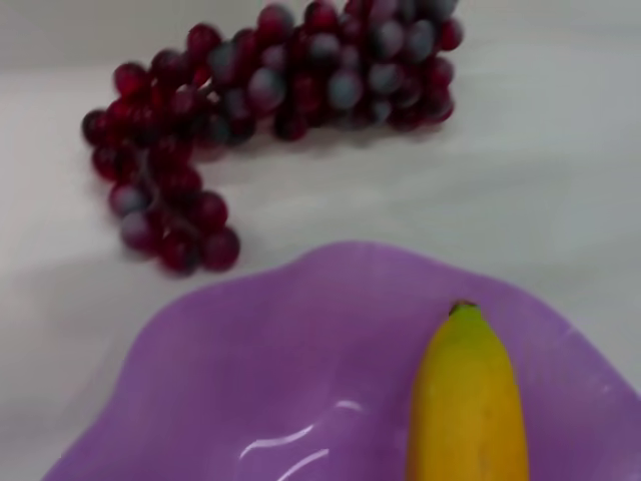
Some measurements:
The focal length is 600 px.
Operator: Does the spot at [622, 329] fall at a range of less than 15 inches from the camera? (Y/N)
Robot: Y.
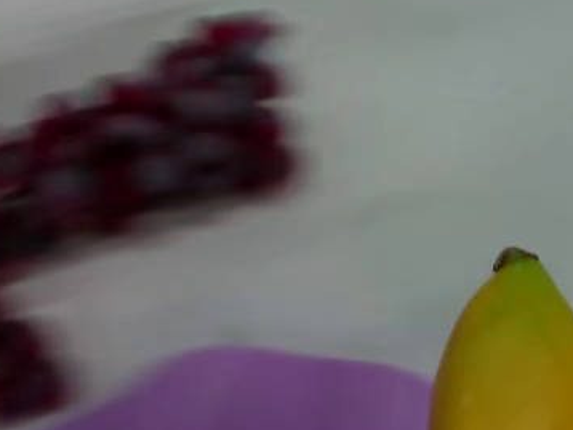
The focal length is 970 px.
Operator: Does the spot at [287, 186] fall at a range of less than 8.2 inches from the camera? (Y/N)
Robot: N.
